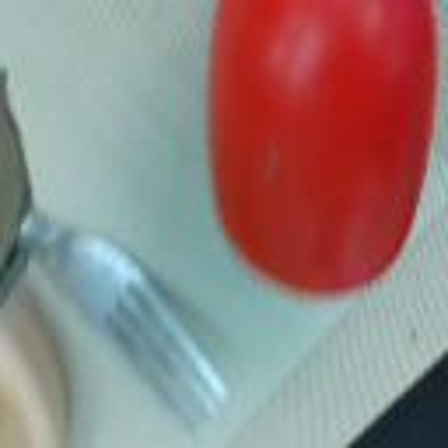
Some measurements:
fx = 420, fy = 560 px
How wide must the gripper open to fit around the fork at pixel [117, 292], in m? 0.022 metres
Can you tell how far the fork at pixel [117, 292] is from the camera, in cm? 13.8 centimetres
